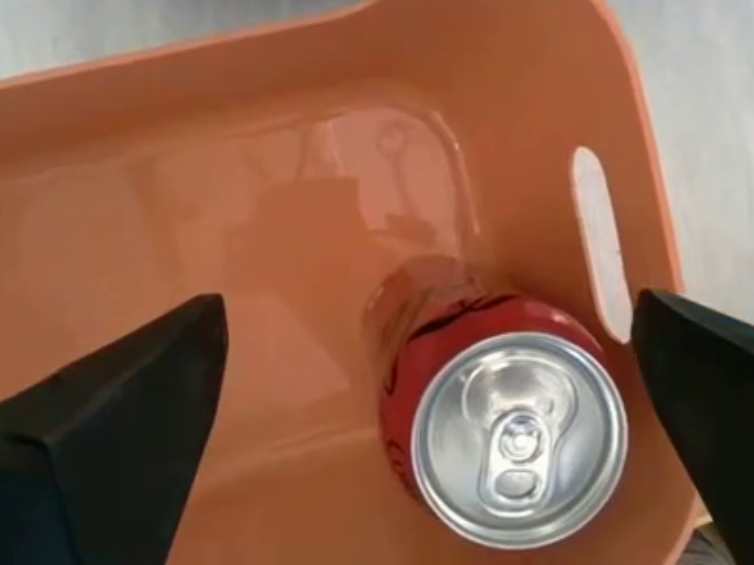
The horizontal and vertical correction to target the silver can is 2.5 cm right and 4.4 cm down.
Only counting the approach direction, the silver can is forward of the fingertip plane by 3.2 cm.
